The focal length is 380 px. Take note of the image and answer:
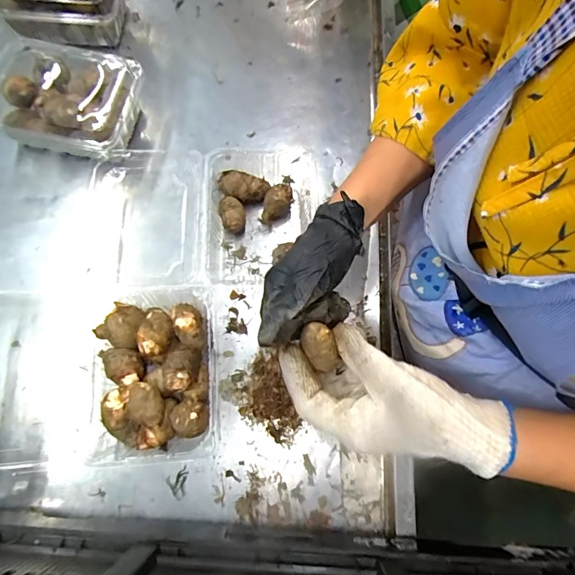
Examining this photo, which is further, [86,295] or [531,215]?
[86,295]

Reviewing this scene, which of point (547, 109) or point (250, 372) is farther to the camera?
point (250, 372)

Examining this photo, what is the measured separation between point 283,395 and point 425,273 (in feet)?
0.646

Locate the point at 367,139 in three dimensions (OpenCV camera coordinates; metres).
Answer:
(0.111, -0.206, 0.534)

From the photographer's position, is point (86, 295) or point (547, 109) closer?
point (547, 109)

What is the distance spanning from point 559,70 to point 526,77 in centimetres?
1.7

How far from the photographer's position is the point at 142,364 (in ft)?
1.310

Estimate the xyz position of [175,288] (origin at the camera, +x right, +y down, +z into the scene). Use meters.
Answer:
(-0.119, 0.001, 0.410)

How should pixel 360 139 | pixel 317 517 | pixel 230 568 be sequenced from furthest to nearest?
pixel 360 139 → pixel 317 517 → pixel 230 568

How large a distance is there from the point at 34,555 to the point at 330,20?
74.2 cm

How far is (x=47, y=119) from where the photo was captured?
1.485ft

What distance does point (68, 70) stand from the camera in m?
0.500

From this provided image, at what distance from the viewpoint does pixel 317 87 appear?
56.5cm

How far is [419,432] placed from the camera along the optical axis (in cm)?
25.2

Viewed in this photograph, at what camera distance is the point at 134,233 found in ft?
1.602

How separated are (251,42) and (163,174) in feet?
0.875

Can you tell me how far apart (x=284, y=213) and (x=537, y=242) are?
31.5 cm

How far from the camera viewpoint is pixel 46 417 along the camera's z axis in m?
0.416

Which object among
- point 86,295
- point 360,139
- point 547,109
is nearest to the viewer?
point 547,109

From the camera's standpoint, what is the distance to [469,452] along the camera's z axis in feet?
0.822

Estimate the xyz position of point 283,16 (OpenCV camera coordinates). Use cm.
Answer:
(-0.7, -42.0, 59.5)

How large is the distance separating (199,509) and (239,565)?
0.086 meters

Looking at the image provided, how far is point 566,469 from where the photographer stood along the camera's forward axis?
0.244 meters
